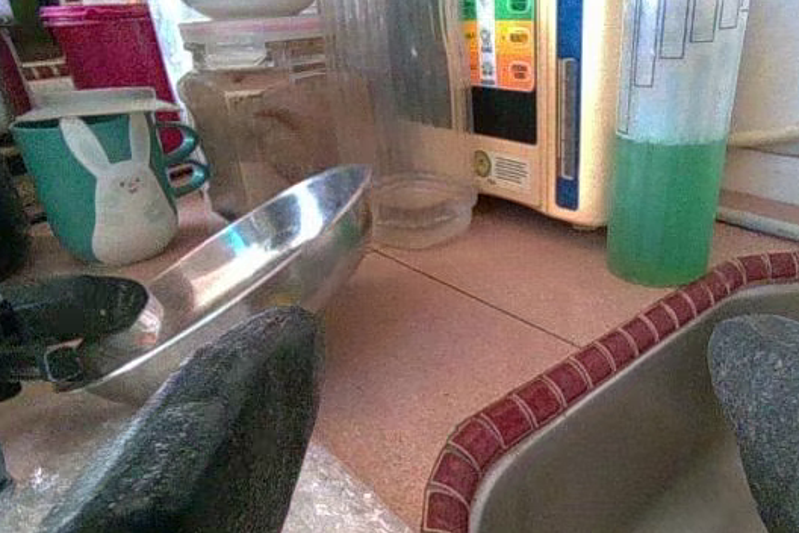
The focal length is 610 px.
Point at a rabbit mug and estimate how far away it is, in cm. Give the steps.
Location: (99, 168)
Edges: (107, 116), (121, 263)
Size in the image = √((121 − 107)² + (263 − 116)²) = 148 px
Real size ≈ 9.7 cm
Depth = focal length × real size ÷ size in the image = 610 × 9.7 ÷ 148 = 40.0 cm
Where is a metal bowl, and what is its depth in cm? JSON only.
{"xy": [233, 264], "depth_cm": 34.8}
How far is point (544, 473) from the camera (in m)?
0.273
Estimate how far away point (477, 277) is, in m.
0.378
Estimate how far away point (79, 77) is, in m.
0.598
